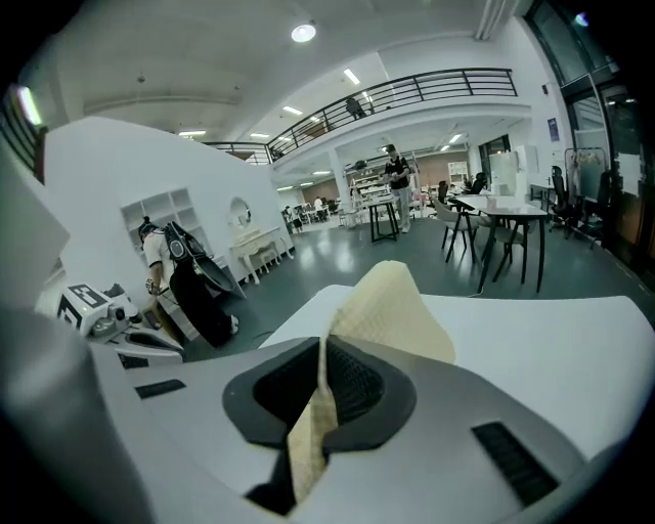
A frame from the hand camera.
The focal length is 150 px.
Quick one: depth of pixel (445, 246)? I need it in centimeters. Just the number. 202.9
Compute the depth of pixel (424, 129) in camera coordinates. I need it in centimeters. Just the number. 312.9
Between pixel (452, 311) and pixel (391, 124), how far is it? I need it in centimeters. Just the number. 460.2
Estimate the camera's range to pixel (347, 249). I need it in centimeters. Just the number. 302.7
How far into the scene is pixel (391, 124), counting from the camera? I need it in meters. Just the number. 2.962
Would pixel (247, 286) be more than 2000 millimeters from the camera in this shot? Yep
